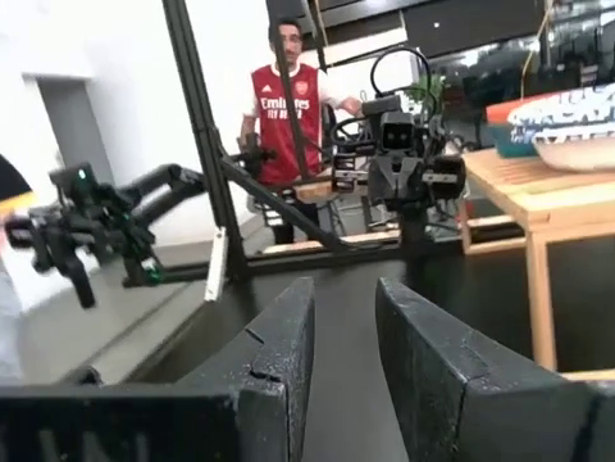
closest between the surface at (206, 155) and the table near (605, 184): the table near (605, 184)
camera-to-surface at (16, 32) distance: 395.9 cm
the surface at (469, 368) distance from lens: 6.1 cm
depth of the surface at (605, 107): 34.9 cm
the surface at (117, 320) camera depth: 293.6 cm
